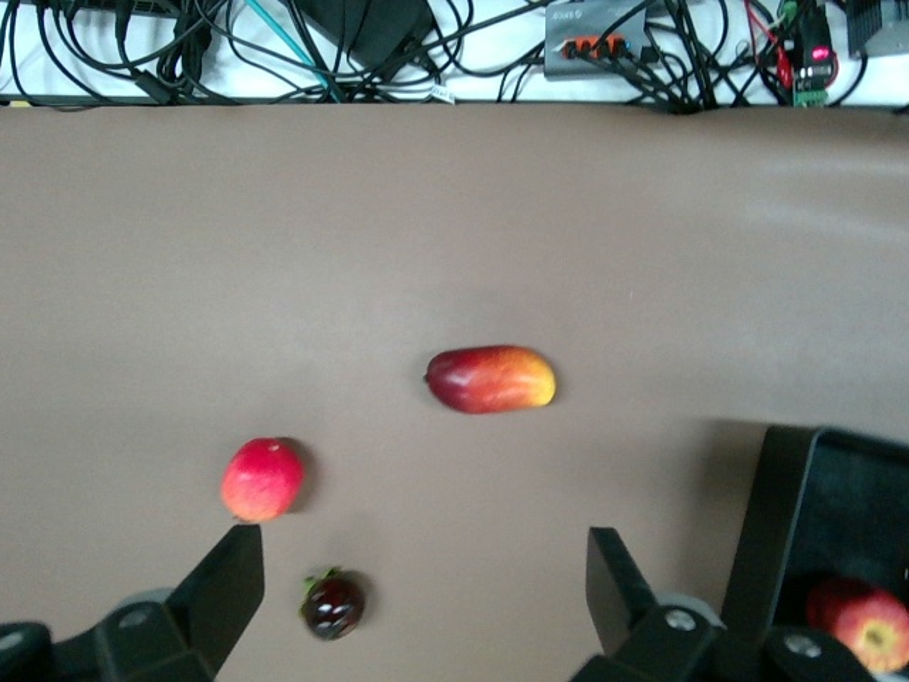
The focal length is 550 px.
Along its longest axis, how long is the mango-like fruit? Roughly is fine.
119 mm.
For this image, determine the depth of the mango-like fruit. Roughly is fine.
505 mm.
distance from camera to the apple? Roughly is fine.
449 mm.
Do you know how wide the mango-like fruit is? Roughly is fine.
61 mm.
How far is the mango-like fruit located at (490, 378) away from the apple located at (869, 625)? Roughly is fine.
371 mm.
